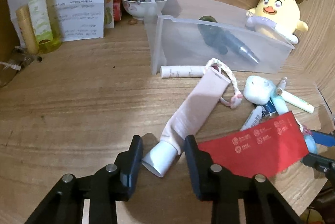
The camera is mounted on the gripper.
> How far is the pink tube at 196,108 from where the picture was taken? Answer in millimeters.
It's about 142 mm away.
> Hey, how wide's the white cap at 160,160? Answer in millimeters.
Around 20 mm, I'd say.
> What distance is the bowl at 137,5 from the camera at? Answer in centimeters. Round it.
It's about 26 cm away.
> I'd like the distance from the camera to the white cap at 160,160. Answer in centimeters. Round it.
Estimated at 11 cm.
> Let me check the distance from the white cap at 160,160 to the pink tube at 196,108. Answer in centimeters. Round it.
Around 6 cm.
